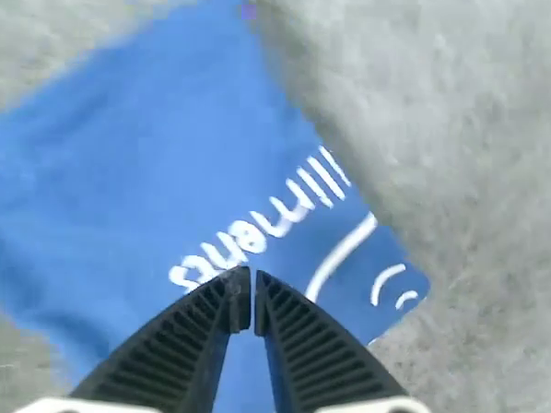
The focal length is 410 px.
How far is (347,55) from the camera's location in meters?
0.175

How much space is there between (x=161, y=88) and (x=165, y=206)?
4.8cm

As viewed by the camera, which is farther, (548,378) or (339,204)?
(548,378)

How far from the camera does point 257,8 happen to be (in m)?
0.169

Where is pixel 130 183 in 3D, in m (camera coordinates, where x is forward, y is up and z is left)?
(0.175, 0.009, 0.061)

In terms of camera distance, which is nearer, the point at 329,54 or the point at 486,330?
the point at 329,54

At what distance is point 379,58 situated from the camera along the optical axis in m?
0.176

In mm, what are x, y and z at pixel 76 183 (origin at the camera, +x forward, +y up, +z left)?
(174, 9, 83)

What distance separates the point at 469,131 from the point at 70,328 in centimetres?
19.8

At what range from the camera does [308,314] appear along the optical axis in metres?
0.109

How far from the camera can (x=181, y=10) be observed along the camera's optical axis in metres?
0.164

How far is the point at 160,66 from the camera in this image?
0.166 m

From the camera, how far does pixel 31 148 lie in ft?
0.557

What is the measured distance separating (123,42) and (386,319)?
0.539 feet

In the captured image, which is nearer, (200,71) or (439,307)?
(200,71)

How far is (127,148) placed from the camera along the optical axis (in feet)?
0.564

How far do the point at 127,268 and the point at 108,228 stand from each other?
2.0 cm
